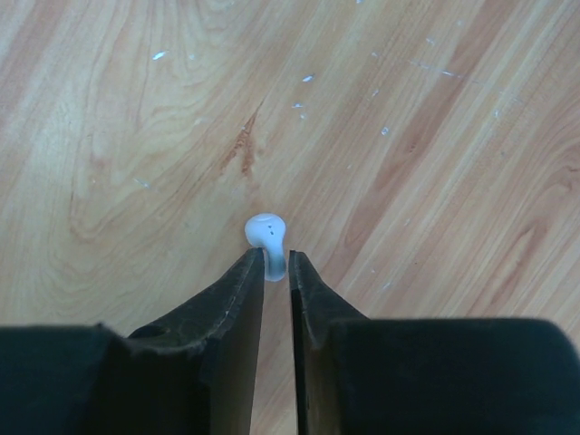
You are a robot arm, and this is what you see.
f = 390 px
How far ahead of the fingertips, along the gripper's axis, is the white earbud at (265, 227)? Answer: 0.6 inches
